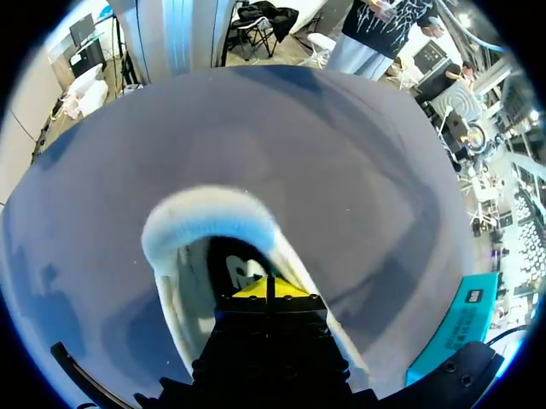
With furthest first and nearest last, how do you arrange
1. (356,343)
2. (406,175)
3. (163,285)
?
(406,175), (356,343), (163,285)

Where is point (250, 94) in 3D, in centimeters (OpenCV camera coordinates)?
(-3.0, -16.1, 21.5)

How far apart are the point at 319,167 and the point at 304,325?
0.180 meters

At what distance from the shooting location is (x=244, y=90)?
0.215 metres

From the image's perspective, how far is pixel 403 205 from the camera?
236mm

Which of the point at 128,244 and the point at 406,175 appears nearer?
the point at 128,244

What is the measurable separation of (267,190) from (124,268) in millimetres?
169

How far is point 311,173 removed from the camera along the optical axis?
0.202 meters

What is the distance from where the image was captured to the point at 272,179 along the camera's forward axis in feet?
0.616

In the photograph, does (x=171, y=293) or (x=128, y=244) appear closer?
(x=171, y=293)

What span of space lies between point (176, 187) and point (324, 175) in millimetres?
165

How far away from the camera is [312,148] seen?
213 millimetres

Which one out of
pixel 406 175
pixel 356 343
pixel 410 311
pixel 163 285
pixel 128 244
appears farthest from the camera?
pixel 406 175

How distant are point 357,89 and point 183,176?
0.378 metres

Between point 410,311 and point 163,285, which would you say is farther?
point 410,311

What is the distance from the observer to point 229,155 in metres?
0.183

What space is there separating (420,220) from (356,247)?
17.7cm

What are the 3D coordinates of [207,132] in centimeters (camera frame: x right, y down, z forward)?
(-7.3, -8.7, 18.4)

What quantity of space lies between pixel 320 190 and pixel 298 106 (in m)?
0.133

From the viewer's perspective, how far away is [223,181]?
0.174m

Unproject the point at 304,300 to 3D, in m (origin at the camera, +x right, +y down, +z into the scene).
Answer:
(0.016, 0.043, 0.075)

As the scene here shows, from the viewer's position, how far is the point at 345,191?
0.683 feet

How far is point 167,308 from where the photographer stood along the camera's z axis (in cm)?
8.9
